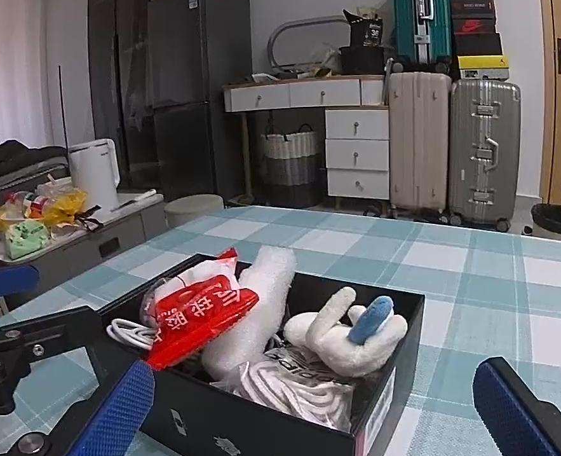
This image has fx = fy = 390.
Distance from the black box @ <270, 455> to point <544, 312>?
29.9 centimetres
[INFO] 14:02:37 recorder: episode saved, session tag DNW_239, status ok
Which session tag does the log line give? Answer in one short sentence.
The session tag is DNW_239.
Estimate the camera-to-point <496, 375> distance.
8.6 centimetres
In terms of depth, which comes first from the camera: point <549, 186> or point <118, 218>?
point <118, 218>
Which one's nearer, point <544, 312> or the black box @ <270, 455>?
the black box @ <270, 455>
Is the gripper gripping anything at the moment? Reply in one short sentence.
No, the gripper is open and isn't holding anything.
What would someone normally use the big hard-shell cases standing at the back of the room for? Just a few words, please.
Packing belongings for travel
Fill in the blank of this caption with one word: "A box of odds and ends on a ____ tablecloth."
Checkered
